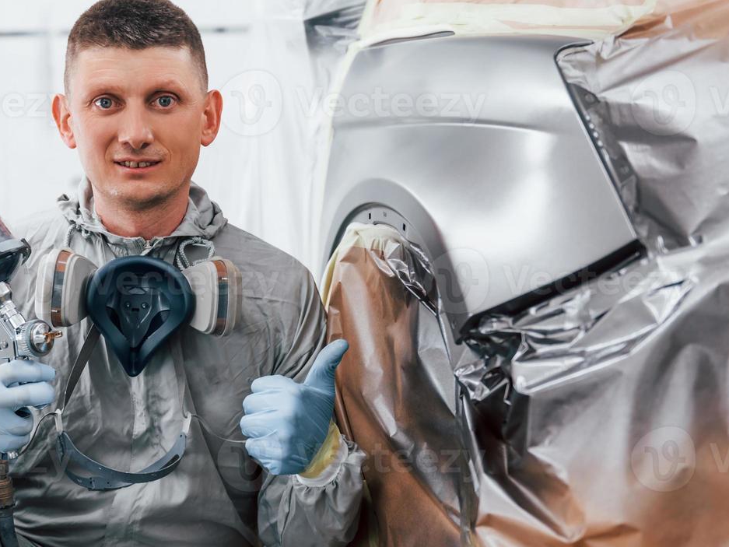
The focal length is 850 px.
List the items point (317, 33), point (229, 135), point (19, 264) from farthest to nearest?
point (229, 135)
point (317, 33)
point (19, 264)

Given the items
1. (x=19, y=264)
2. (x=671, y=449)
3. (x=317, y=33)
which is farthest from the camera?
(x=317, y=33)

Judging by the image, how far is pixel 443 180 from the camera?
4.05 feet

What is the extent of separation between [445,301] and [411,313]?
0.31 ft

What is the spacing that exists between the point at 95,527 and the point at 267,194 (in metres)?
1.09

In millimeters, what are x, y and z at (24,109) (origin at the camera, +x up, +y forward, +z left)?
(490, 2475, 1014)

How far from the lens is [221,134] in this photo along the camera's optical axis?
2.35m

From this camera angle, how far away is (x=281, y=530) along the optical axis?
4.16ft

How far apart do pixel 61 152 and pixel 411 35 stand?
151 cm

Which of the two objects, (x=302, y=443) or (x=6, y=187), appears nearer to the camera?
(x=302, y=443)

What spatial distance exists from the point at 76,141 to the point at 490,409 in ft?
2.52

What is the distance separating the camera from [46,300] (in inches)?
44.8

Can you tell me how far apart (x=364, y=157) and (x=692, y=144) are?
642mm

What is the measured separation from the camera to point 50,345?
44.0 inches

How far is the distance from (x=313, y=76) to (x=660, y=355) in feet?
3.73

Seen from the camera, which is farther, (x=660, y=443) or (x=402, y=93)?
(x=402, y=93)

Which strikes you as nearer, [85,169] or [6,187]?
[85,169]

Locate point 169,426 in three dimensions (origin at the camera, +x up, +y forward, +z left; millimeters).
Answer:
(-233, 1257, 296)

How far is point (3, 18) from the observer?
2.43 m

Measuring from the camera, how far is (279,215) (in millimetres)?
2046

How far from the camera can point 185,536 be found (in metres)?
1.27

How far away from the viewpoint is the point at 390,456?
1.26 m

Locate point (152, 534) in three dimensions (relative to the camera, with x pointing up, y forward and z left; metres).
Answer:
(-0.39, 1.24, 0.32)
